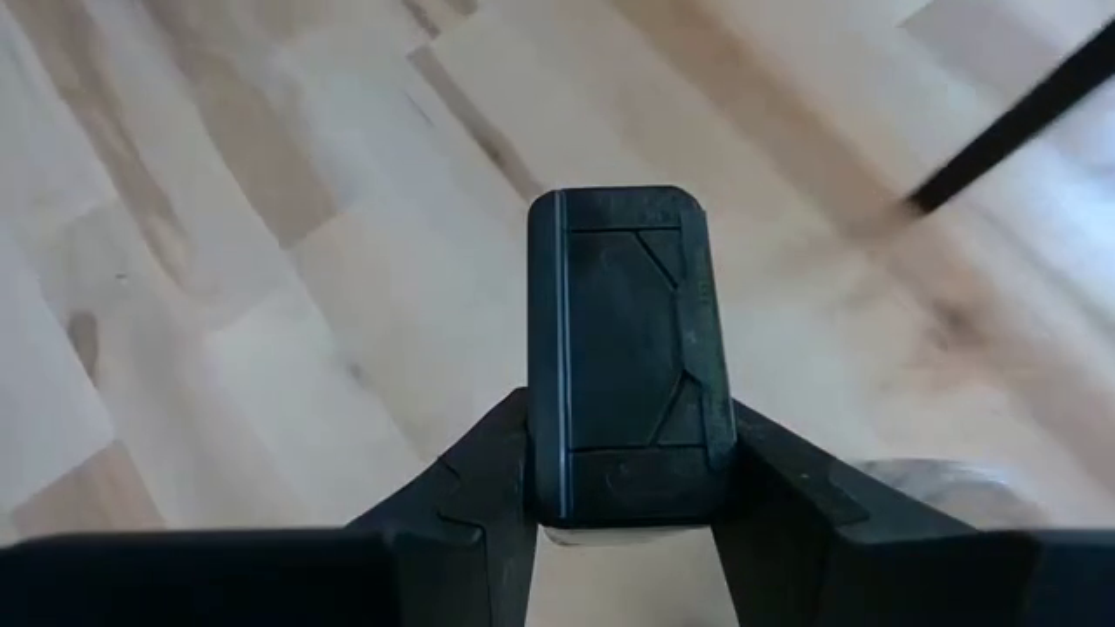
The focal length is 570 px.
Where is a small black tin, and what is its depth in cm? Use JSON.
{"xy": [619, 349], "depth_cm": 8.6}
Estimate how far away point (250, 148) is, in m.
0.241
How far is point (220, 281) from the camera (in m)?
0.225
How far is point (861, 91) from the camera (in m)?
0.233
